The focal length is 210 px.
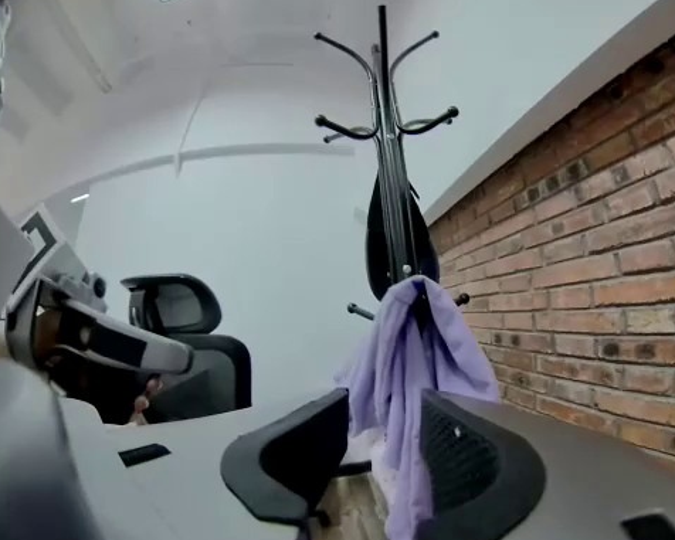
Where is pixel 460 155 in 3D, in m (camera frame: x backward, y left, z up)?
(-0.542, -0.356, 0.358)

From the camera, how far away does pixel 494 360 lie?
0.56m

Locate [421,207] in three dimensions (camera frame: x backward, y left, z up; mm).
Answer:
(-825, -341, 264)

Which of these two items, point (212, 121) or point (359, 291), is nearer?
point (359, 291)

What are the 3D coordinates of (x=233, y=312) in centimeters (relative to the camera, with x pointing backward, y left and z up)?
(-116.8, 59.2, -23.0)

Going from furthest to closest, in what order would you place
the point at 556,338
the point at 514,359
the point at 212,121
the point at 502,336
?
the point at 212,121, the point at 502,336, the point at 514,359, the point at 556,338

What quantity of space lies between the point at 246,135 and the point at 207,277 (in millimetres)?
1008

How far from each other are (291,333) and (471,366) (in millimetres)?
1128

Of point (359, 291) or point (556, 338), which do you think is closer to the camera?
point (556, 338)

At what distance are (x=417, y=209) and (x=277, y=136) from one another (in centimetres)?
145.0

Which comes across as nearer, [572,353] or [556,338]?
[572,353]

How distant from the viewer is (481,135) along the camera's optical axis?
1.439 feet

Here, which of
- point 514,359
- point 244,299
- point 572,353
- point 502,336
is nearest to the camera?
point 572,353

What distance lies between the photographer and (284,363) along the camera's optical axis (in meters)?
1.12

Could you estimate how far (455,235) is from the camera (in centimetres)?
81.4

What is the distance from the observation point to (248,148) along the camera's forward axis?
1.38 m

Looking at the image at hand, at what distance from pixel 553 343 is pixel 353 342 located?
963 millimetres

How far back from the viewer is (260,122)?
1421 mm

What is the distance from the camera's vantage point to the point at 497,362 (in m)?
0.55

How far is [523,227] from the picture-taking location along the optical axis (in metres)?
0.46

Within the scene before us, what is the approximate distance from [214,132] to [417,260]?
1.80 meters

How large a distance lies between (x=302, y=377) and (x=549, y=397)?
1.11 metres

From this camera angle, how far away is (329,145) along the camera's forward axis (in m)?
1.41
